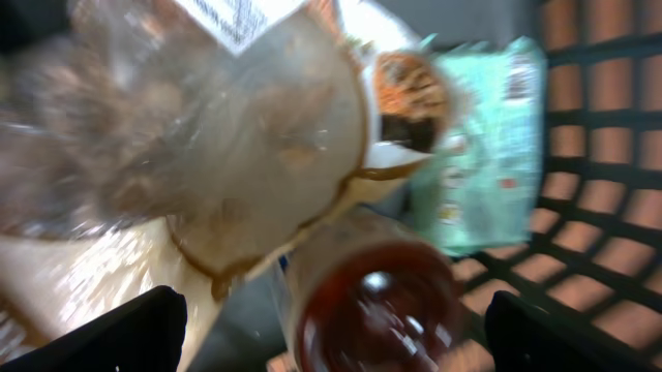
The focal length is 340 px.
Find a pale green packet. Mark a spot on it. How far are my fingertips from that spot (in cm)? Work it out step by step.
Where the fingertips would meet: at (328, 305), depth ≈ 9.5 cm
Pale green packet: at (474, 185), depth ≈ 18.0 cm
Forward = object depth − fingertip depth = 18.0 − 9.5 = 8.5 cm
Right of the fingertips ≈ 7.7 cm
Down from the fingertips ≈ -3.4 cm
Distance = √(forward² + right² + down²) = √(8.5² + 7.7² + (-3.4)²) = 12.0 cm
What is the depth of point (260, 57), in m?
0.119
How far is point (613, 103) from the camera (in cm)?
16.9
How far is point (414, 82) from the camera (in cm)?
13.6
